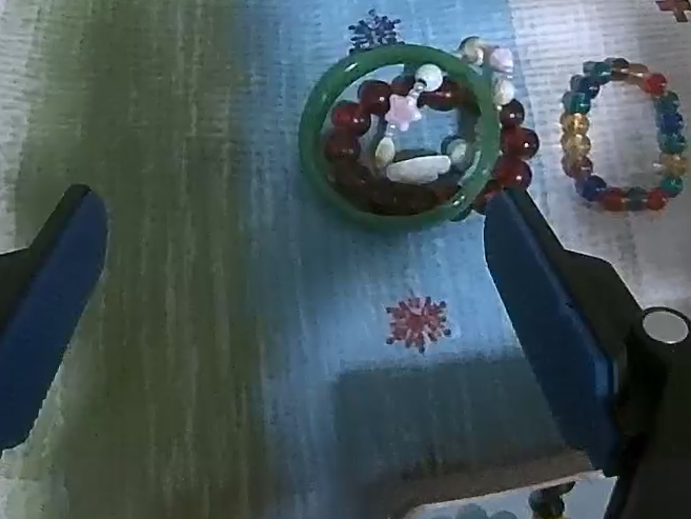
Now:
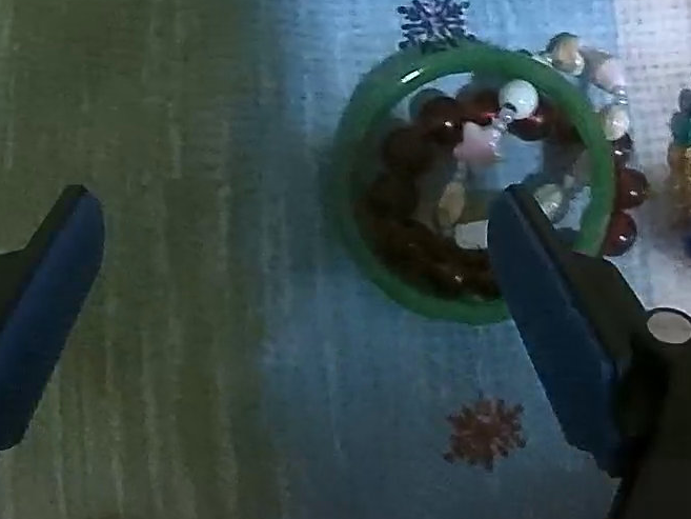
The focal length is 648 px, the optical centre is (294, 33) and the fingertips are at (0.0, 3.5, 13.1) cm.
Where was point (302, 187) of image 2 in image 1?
[279, 144]
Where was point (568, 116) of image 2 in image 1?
[471, 92]
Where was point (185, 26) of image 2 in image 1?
[201, 44]
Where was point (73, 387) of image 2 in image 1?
[117, 276]
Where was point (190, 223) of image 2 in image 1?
[203, 167]
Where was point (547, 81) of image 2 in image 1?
[457, 69]
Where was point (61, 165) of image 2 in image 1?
[116, 131]
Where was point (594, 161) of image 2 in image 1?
[487, 120]
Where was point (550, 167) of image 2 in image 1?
[462, 130]
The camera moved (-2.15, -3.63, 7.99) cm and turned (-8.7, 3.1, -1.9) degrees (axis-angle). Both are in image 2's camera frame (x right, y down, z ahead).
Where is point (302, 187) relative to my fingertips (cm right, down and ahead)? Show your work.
In image 1: (279, 144)
Lens distortion: small
With the camera's turn undone = (279, 144) rotated by (8.7, -3.1, 1.9) degrees = (242, 44)
Shift in y = 44 - 187 = -143 px
Pixels from centre = 44 - 33 = 11 px
Depth = (focal length * move down - pixels from centre * move ahead) / shift = (648 * (-3.63) - 11 * 7.99) / (-143) = (-2352.24 - 87.89) / (-143) = -2440.13 / (-143) = 17.1 cm
Right of the camera = (x - centre x) * depth / focal length = (302 - 294) * 17.1 / 648 = 0.2 cm
Down from the camera = (y - centre y) * depth / focal length = (187 - 33) * 17.1 / 648 = 4.1 cm
Offset = (right, down, depth) - fingertips = (0.2, 4.1, 17.1) - (0.0, 3.5, 13.1) = (0.2, 0.6, 4.0) cm
Would closing now pinch that exact spot? no
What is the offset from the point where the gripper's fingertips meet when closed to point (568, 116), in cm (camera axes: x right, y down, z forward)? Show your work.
In image 1: (471, 92)
Lens distortion: too large to triangulate
Depth by eye ~ 16.3 cm
Right of the camera ~ 7.4 cm
Down from the camera ~ 2.2 cm
Offset = (right, down, depth) - fingertips = (7.4, 2.2, 16.3) - (0.0, 3.5, 13.1) = (7.4, -1.3, 3.2) cm
Would closing now pinch that exact spot? no
